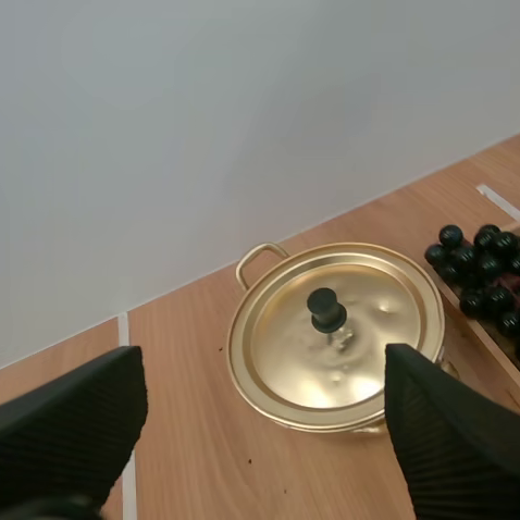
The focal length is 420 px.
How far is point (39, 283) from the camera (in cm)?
43.3
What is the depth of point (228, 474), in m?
0.329
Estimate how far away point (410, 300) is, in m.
0.304
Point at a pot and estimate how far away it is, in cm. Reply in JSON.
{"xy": [334, 353], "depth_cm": 29.2}
